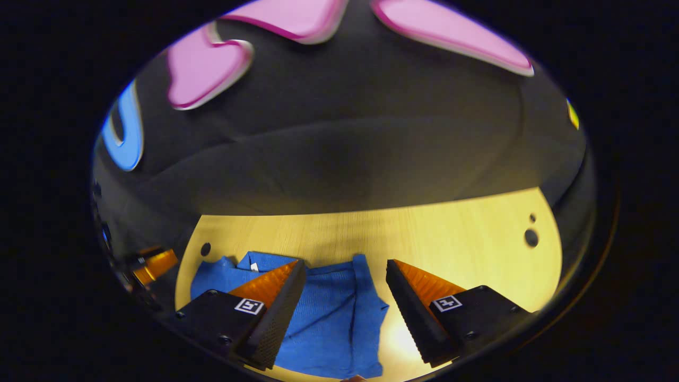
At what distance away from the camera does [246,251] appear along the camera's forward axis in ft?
1.147

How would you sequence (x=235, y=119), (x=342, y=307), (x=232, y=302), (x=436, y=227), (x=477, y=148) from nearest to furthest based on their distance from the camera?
(x=232, y=302)
(x=235, y=119)
(x=477, y=148)
(x=342, y=307)
(x=436, y=227)

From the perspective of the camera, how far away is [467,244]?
0.252m

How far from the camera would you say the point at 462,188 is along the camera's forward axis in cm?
27.1

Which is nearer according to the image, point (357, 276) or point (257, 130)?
point (257, 130)

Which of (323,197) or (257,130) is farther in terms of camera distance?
(323,197)

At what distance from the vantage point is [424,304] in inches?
2.77

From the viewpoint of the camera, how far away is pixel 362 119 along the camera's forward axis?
5.44 inches

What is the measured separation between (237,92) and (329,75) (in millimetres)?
78

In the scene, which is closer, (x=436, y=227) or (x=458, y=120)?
(x=458, y=120)

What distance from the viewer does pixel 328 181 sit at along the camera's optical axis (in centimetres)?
24.7

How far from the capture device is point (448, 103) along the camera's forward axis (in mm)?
110

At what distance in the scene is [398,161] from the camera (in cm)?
20.2

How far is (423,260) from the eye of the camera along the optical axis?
0.261 meters

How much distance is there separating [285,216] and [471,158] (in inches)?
16.14

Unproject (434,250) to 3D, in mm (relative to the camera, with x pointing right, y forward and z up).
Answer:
(174, 268, -116)

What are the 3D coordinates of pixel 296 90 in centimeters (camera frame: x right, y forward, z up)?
(-3.5, 10.8, 9.4)

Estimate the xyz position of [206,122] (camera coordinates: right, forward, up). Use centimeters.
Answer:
(-14.1, 11.9, 8.6)

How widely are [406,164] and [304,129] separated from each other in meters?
0.137

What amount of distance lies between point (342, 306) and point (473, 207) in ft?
1.179

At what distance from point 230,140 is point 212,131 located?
0.087 ft

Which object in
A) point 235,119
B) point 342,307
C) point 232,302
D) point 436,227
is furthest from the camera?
point 436,227

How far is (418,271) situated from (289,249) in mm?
291
